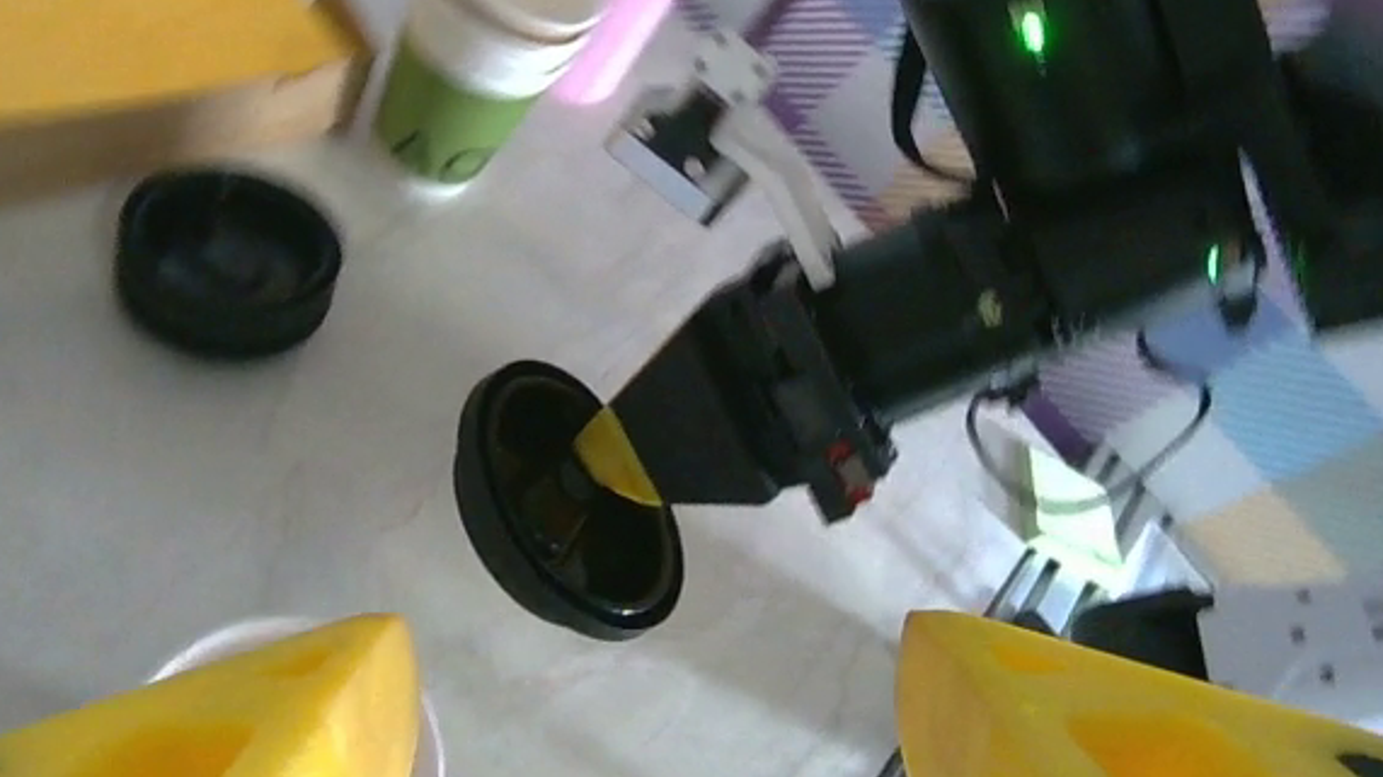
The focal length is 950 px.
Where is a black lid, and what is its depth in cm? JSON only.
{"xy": [589, 557], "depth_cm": 29.4}
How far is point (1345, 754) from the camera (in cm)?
6.3
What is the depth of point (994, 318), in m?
0.256
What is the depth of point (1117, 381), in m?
0.725
